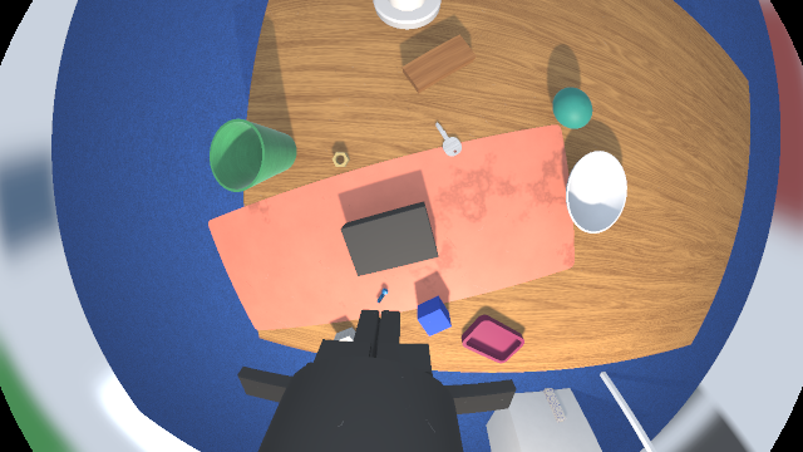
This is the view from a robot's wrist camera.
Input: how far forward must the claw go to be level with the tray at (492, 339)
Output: approximately 9.6 inches
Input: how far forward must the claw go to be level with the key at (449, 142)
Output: approximately 9.4 inches
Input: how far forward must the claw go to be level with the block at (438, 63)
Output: approximately 8.5 inches
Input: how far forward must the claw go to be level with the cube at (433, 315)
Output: approximately 8.3 inches
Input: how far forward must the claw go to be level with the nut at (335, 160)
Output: approximately 9.4 inches
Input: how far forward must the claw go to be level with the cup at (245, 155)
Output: approximately 8.2 inches
